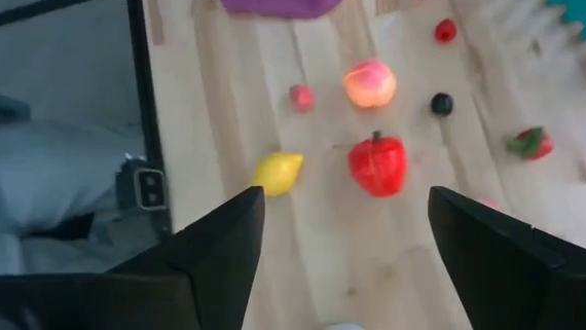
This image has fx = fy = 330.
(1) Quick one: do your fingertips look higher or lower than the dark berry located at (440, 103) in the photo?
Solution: lower
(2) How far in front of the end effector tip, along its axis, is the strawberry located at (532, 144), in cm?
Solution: 20.9
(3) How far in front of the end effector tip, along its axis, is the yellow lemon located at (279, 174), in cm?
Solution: 21.3
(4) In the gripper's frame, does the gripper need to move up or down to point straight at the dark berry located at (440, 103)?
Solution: down
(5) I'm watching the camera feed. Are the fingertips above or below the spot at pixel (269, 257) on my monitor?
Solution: above
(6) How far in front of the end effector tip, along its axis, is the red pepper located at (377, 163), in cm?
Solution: 19.8
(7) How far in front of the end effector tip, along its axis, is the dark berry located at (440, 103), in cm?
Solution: 25.0
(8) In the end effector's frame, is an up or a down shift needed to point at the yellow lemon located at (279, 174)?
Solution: down
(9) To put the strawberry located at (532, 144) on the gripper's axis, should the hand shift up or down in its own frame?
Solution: down
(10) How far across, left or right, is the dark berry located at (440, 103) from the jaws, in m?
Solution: right by 0.112
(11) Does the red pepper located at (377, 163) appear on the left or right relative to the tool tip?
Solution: right
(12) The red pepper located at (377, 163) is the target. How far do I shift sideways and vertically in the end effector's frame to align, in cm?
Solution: right by 4.0 / down by 7.6
